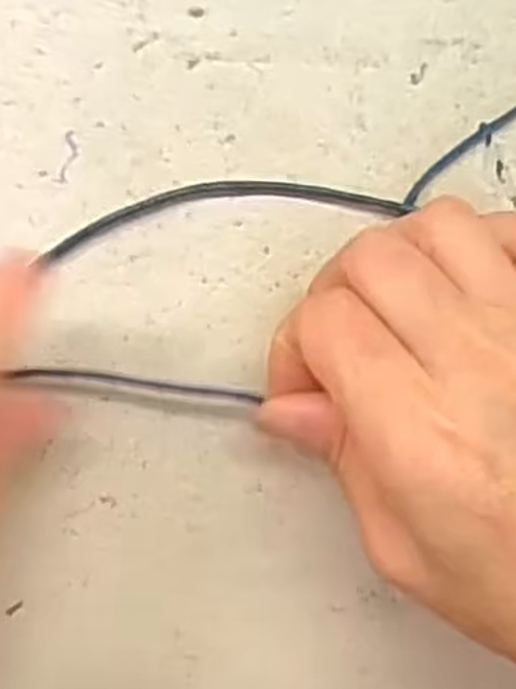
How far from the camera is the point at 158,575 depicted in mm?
267

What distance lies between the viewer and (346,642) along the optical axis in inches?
11.04

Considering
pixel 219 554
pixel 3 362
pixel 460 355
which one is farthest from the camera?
pixel 219 554

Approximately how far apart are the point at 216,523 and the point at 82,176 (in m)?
0.11

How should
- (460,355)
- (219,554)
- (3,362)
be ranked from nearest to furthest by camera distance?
(460,355)
(3,362)
(219,554)

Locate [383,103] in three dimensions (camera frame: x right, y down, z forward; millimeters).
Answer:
(37, -70, 259)

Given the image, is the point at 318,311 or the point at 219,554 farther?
the point at 219,554

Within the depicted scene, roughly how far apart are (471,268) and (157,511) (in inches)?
4.60

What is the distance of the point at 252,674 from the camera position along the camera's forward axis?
275mm

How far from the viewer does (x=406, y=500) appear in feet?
0.65

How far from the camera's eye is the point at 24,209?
9.76 inches

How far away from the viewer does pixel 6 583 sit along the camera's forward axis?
25.8 centimetres

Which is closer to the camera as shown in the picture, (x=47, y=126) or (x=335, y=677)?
(x=47, y=126)

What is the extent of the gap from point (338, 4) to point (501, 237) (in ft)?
0.28

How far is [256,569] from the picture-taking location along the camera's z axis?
0.27m

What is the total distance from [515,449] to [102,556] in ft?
0.42

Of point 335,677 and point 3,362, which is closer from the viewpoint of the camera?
point 3,362

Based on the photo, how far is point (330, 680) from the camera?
11.02 inches

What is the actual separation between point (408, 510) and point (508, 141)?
126 millimetres

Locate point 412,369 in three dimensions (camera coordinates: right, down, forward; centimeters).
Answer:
(3.5, 0.6, 20.2)

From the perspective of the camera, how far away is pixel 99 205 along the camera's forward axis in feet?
0.82

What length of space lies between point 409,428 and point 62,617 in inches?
5.13

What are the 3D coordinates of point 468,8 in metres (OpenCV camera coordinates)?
(0.061, -0.098, 0.260)
